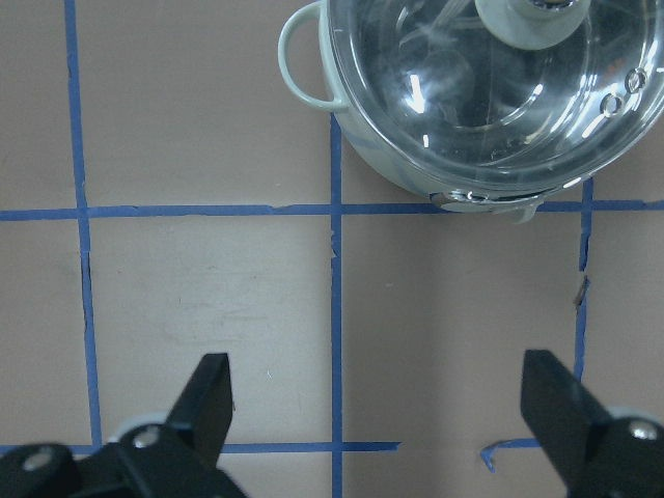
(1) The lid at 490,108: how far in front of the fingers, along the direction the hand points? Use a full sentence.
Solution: Moving straight along its axis, the tool tip reaches the level of the lid at 490,108 after 23.9cm.
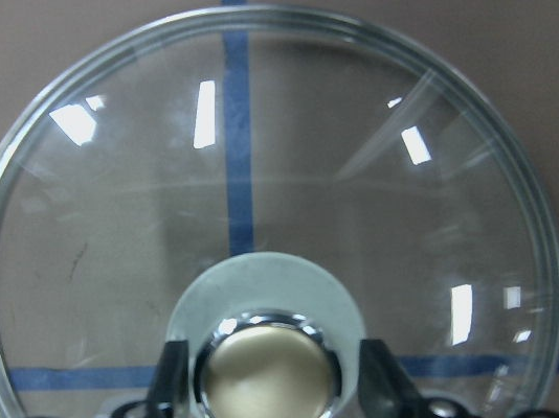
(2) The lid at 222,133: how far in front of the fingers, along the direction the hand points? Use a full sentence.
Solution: Moving straight along its axis, the tool tip reaches the level of the lid at 222,133 after 4.0cm.
